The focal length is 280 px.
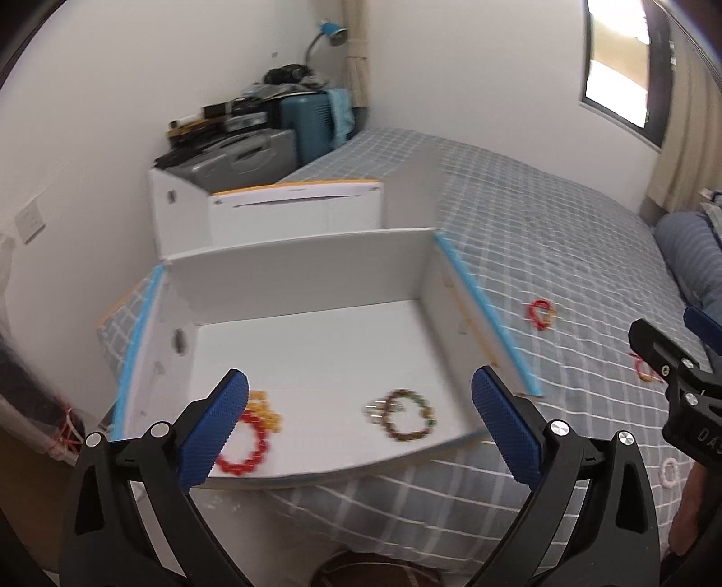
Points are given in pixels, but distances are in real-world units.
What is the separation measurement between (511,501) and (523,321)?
271mm

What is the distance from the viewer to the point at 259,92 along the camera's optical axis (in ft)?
2.414

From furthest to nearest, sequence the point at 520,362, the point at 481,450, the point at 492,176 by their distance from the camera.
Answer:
the point at 492,176, the point at 481,450, the point at 520,362

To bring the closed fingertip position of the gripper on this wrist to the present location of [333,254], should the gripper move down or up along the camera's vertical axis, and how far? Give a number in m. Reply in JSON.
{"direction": "up", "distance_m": 0.083}

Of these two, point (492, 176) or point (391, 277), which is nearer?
point (391, 277)

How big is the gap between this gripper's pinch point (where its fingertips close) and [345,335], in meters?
0.223

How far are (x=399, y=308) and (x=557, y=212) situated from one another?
2.590 ft

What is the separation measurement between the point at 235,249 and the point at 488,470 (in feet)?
1.191

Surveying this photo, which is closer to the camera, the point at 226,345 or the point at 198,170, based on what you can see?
the point at 226,345

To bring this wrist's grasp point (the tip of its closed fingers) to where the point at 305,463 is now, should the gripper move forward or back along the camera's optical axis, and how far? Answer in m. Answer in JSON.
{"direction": "forward", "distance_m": 0.108}

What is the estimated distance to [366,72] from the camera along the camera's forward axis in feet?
3.048

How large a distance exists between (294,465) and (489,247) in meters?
0.541

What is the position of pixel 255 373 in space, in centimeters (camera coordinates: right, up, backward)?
(-12.5, -9.1, -30.7)

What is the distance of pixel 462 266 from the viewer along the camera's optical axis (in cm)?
27.9

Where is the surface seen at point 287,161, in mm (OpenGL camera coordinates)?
(-246, 464, -853)

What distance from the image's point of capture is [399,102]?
104.2 cm

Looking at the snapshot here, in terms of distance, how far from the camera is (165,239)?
0.272 metres

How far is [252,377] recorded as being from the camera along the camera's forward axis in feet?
0.993

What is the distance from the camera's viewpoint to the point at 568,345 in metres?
0.346

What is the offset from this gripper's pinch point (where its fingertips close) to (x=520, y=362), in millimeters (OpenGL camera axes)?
(133, -20, -67)

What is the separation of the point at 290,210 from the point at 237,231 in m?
0.108

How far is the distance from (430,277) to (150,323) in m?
0.333

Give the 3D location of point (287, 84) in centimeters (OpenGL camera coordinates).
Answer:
(-27.0, 80.0, -79.6)

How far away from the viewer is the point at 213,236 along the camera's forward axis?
1.545 feet

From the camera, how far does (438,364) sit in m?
0.327

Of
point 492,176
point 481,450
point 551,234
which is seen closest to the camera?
point 481,450

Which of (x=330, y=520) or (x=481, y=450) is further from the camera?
(x=481, y=450)
